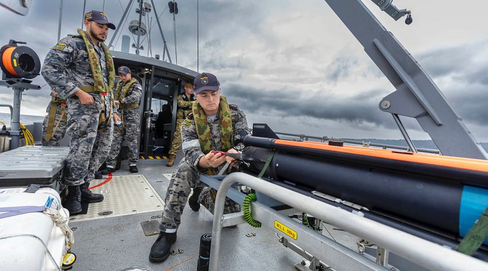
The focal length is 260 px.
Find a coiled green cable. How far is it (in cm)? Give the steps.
Location: (248, 212)
Endpoints: (247, 195), (252, 226)
Size in pixels = √((252 - 247)² + (226 - 195)²) = 31 px
True size ≈ 14.9 cm
Distance = focal length · true size / size in pixels = 260 · 14.9 / 31 = 125.0 cm
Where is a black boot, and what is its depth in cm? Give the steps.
Location: (161, 246)
Endpoints: (152, 261), (172, 232)
Size in pixels = √((172 - 152)² + (261 - 232)²) = 35 px
True size ≈ 23.0 cm
Distance = focal length · true size / size in pixels = 260 · 23.0 / 35 = 170.9 cm
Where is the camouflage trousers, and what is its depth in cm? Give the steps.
Location: (86, 140)
Endpoints: (82, 183), (94, 95)
Size in pixels = √((94 - 82)² + (183 - 95)²) = 89 px
True size ≈ 75.7 cm
Distance = focal length · true size / size in pixels = 260 · 75.7 / 89 = 221.1 cm
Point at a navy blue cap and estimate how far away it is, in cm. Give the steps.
Location: (99, 18)
Endpoints: (86, 13), (114, 25)
Size in pixels = √((114 - 86)² + (25 - 13)²) = 30 px
True size ≈ 26.7 cm
Distance = focal length · true size / size in pixels = 260 · 26.7 / 30 = 231.4 cm
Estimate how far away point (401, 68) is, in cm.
175.3
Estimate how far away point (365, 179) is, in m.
1.048
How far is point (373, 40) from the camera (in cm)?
181.8
